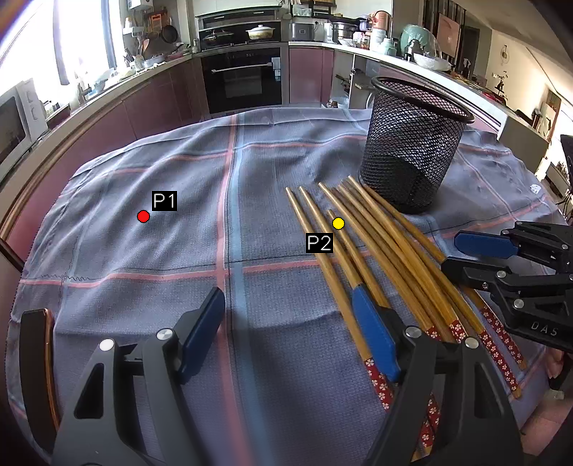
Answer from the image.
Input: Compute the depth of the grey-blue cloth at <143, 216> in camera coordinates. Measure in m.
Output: roughly 0.165 m
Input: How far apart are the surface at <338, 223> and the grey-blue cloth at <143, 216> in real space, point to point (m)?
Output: roughly 0.165 m
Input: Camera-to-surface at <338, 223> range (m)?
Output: roughly 0.159 m
